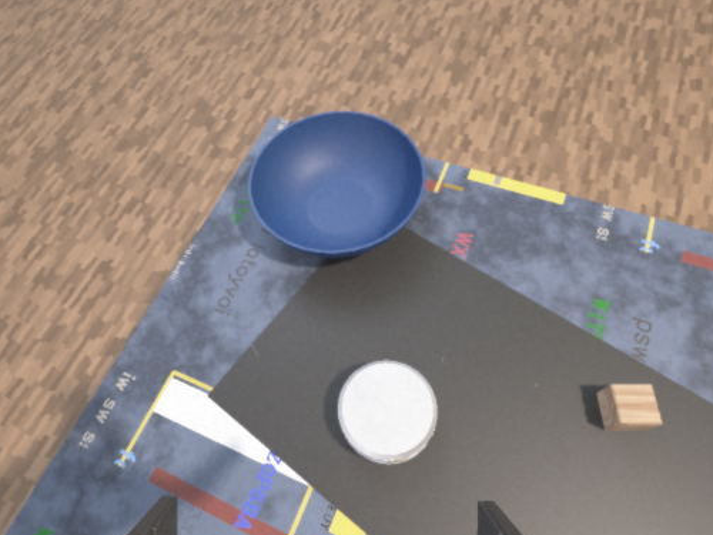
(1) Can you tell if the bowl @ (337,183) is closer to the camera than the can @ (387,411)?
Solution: No
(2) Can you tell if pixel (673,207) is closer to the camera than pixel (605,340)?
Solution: No
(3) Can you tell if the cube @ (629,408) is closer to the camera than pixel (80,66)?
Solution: Yes
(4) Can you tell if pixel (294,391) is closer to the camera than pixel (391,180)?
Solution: Yes
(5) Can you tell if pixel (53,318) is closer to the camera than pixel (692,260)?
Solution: No
